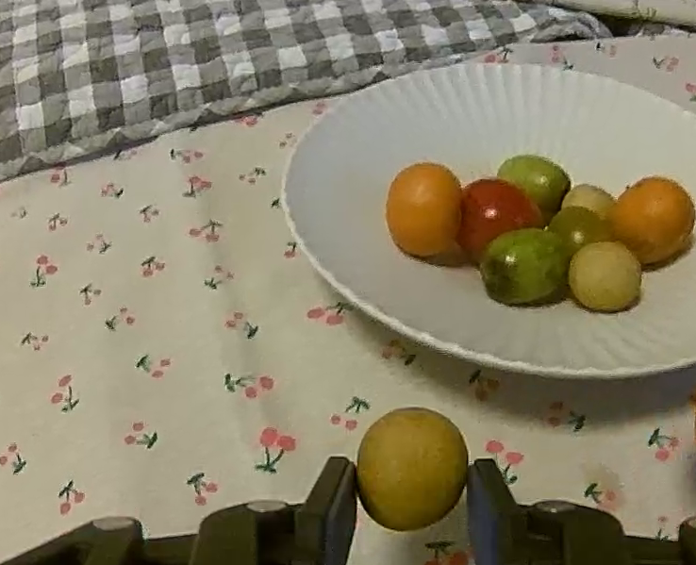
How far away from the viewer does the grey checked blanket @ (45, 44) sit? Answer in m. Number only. 0.380
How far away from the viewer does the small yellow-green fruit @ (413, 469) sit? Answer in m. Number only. 0.144
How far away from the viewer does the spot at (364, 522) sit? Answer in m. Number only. 0.212
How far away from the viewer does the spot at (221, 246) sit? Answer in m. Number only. 0.313
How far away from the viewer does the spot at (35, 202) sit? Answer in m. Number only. 0.351
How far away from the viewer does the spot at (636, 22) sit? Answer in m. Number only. 0.457
